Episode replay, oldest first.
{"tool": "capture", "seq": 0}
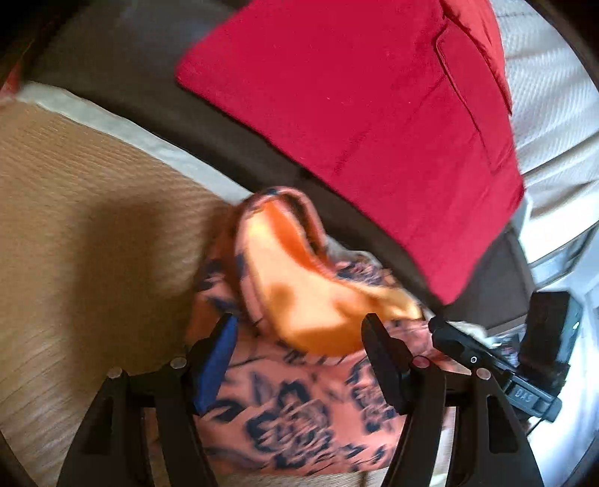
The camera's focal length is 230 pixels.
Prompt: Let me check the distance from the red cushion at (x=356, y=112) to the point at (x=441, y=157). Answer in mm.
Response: I'd say 208 mm.

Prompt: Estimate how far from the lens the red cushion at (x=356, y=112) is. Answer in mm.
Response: Around 262 mm.

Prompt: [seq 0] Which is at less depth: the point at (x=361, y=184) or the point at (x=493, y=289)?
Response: The point at (x=361, y=184) sits closer.

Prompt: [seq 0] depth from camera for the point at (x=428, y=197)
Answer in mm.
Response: Looks like 380 mm.

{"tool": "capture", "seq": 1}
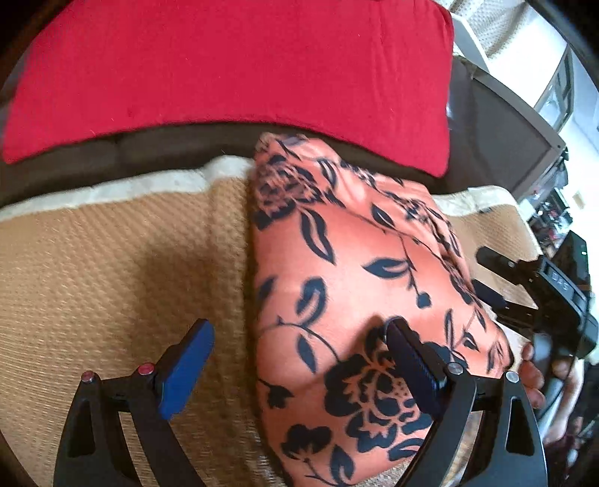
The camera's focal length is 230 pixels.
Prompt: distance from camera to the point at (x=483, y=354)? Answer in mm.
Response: 118 mm, roughly.

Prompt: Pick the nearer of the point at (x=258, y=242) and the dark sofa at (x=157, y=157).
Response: The nearer one is the point at (x=258, y=242).

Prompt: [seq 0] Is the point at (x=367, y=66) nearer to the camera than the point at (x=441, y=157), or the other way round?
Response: The point at (x=367, y=66) sits closer.

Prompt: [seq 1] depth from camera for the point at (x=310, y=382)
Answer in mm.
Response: Roughly 95 mm from the viewpoint.

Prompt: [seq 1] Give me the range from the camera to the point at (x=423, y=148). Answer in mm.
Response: It's roughly 387 mm from the lens.

